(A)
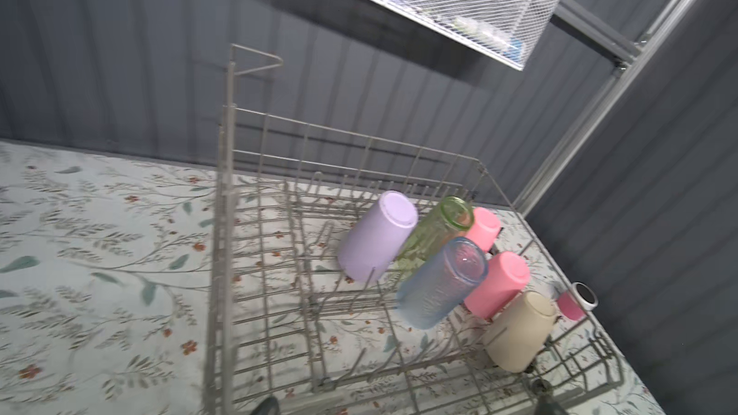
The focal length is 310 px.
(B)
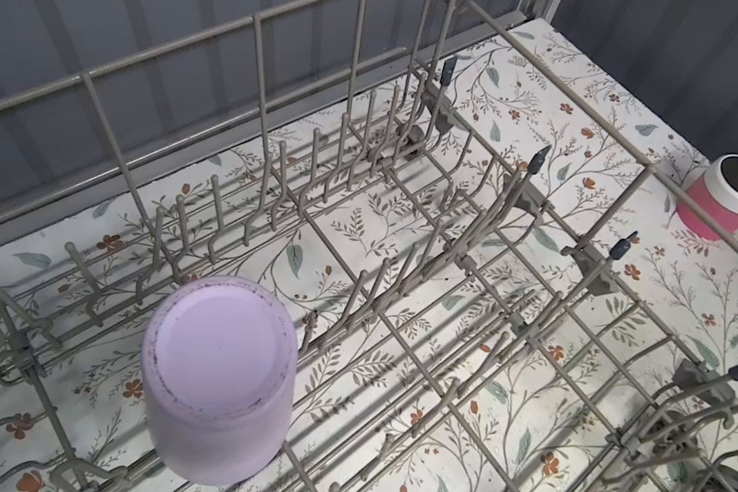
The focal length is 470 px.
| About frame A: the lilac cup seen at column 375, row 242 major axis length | 145 millimeters. |
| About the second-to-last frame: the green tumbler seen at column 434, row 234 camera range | 469 millimeters. |
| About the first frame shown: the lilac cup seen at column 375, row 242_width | 69 millimeters. |
